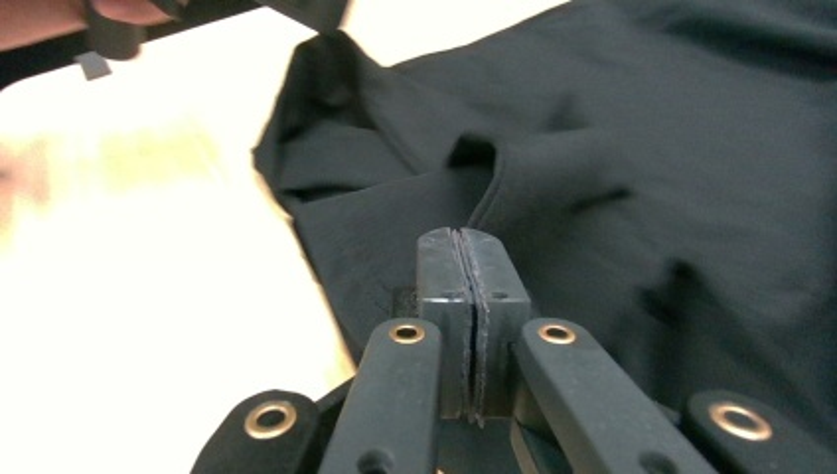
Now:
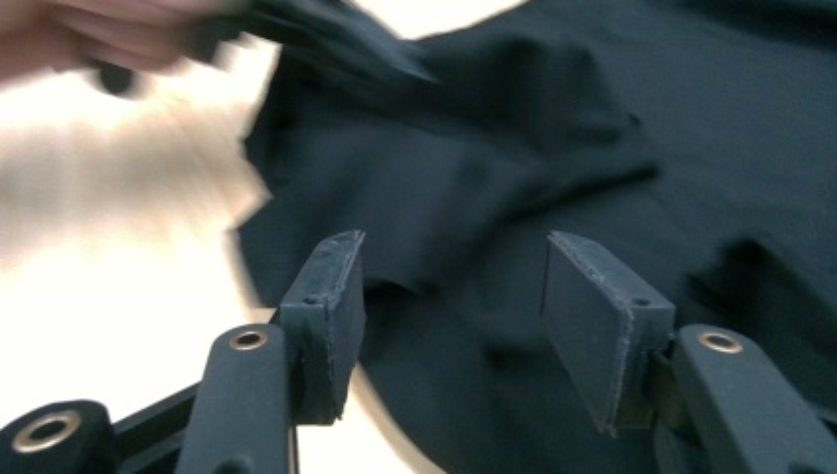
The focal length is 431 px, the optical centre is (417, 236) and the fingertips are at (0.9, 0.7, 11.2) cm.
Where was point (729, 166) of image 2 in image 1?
[694, 187]
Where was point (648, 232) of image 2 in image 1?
[615, 246]
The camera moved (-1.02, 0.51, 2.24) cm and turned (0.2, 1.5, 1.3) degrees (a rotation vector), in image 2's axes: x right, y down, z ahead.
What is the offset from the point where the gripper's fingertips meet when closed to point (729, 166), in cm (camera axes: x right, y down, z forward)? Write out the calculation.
In image 1: (694, 187)
Lens distortion: small
Without the rotation = (694, 187) rotated by (-0.2, -1.5, -1.3) degrees = (677, 183)
Parallax in x = 677 - 729 = -52 px
Pixels from centre = 677 - 417 = 260 px
Depth = (focal length * move right - pixels from centre * move ahead) / parallax = (431 * (-1.02) - 260 * 2.24) / (-52) = (-439.62 - 582.4) / (-52) = -1022.02 / (-52) = 19.7 cm
Right of the camera = (x - centre x) * depth / focal length = (729 - 417) * 19.7 / 431 = 14.3 cm
Down from the camera = (y - centre y) * depth / focal length = (166 - 236) * 19.7 / 431 = -3.2 cm
Offset = (right, down, depth) - fingertips = (14.3, -3.2, 19.7) - (0.9, 0.7, 11.2) = (13.4, -3.9, 8.5) cm
Between the fingers? no
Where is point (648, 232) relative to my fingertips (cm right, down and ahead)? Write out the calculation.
In image 1: (615, 246)
Lens distortion: small
Without the rotation = (615, 246) rotated by (-0.2, -1.5, -1.3) degrees = (602, 243)
Parallax in x = 602 - 648 = -46 px
Pixels from centre = 602 - 417 = 185 px
Depth = (focal length * move right - pixels from centre * move ahead) / parallax = (431 * (-1.02) - 185 * 2.24) / (-46) = (-439.62 - 414.4) / (-46) = -854.02 / (-46) = 18.6 cm
Right of the camera = (x - centre x) * depth / focal length = (648 - 417) * 18.6 / 431 = 10.0 cm
Down from the camera = (y - centre y) * depth / focal length = (232 - 236) * 18.6 / 431 = -0.2 cm
Offset = (right, down, depth) - fingertips = (10.0, -0.2, 18.6) - (0.9, 0.7, 11.2) = (9.1, -0.9, 7.4) cm
Between the fingers? no
